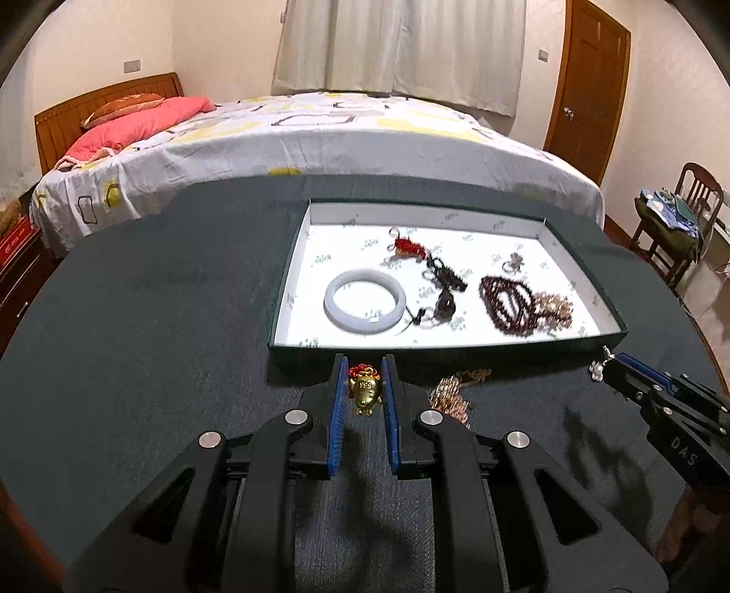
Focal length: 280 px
Estimate how far from the lens the spot at pixel (130,300) is. About 0.225 m from the camera.
What's the straight distance from the spot at pixel (130,300) over to the spot at pixel (459,282)? The distance is about 0.346 m.
Please determine how far apart the spot at pixel (567,154) and the spot at pixel (439,91) are. roughly 1.248 m
Compute the depth of the spot at pixel (593,348) in camera coordinates. 0.196 m from the camera.
Looking at this photo, what's the depth of the spot at pixel (567,154)? Roughly 1.689 m.
Measure the straight-line distance from the spot at pixel (341,111) to the spot at pixel (593,348). roughly 0.937 m
As seen in the photo, which lies farther from the camera: the spot at pixel (341,111) or the spot at pixel (439,91)? The spot at pixel (439,91) is farther.
